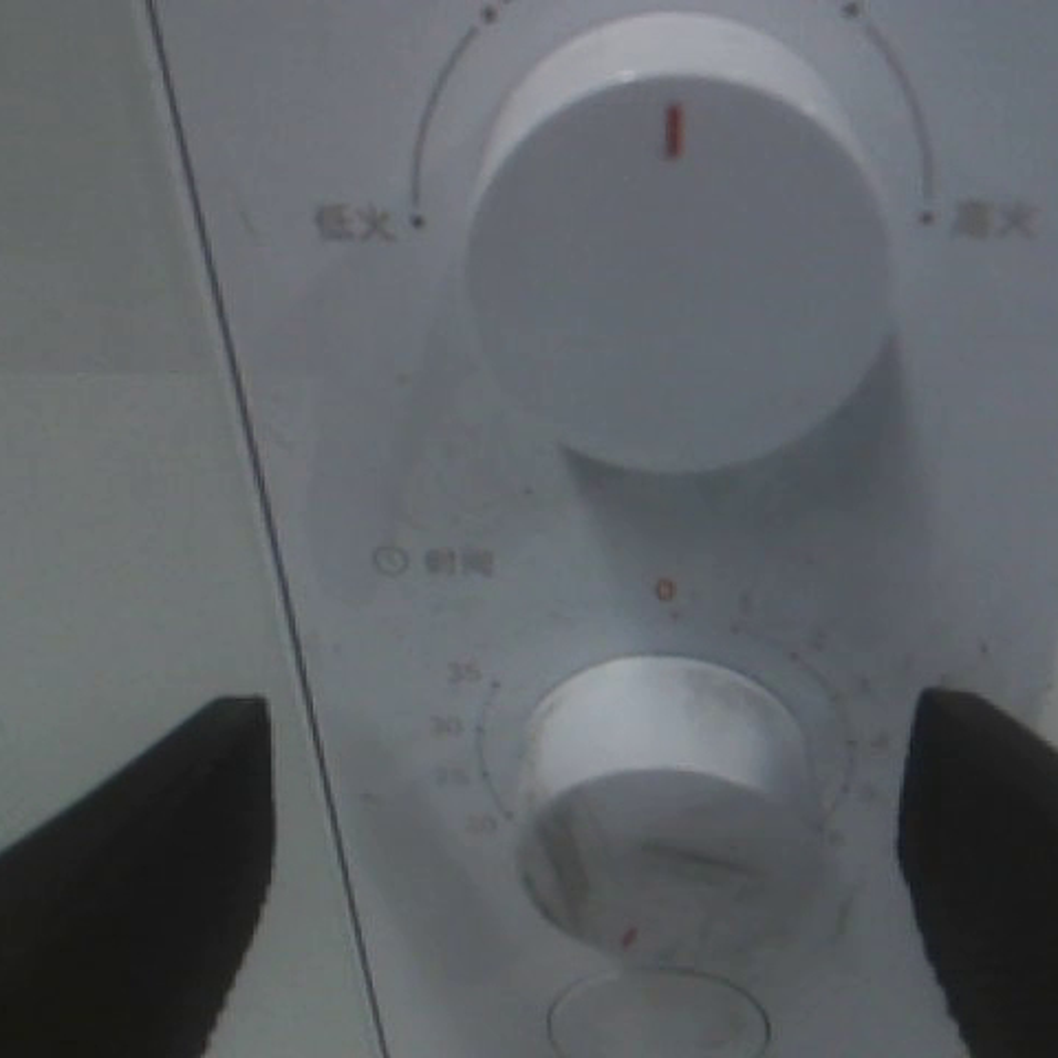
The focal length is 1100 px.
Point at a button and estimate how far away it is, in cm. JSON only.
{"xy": [660, 1026], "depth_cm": 18.0}
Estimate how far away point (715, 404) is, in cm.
9.9
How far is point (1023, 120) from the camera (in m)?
0.10
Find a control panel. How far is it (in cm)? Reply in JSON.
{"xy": [327, 441], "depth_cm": 12.3}
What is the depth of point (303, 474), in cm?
12.6
